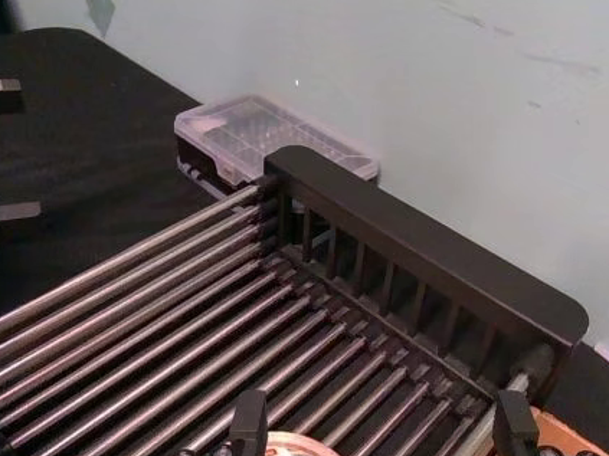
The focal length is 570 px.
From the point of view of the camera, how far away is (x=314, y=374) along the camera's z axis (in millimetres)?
328

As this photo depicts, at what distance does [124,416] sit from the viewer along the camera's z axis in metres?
0.316

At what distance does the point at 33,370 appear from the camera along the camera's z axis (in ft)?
0.996

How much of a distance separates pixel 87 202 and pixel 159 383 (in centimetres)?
20.5

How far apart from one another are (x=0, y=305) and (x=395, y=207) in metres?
0.261

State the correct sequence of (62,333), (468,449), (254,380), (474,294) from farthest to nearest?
(254,380)
(62,333)
(474,294)
(468,449)

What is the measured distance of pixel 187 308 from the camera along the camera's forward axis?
367 mm

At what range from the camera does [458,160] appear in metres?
0.385

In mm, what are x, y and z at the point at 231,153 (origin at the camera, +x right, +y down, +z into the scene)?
(-56, -58, 446)

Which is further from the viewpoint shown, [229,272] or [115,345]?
[229,272]

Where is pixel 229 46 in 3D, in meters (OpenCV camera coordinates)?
(-0.068, -0.168, 0.537)

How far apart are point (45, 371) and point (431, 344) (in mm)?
213

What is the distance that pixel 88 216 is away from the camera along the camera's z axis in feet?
1.504

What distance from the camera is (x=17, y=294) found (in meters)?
0.392

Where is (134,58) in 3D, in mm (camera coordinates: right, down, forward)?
(-198, -200, 691)

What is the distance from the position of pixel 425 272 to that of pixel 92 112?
42.1cm

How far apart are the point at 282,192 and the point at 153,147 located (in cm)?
21.7

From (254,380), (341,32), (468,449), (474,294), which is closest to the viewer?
(468,449)

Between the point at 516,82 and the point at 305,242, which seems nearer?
the point at 516,82

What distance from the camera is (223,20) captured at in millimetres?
525

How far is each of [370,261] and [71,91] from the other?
424mm

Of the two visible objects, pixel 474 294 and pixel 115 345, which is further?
pixel 115 345

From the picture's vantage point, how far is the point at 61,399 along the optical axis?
1.054ft
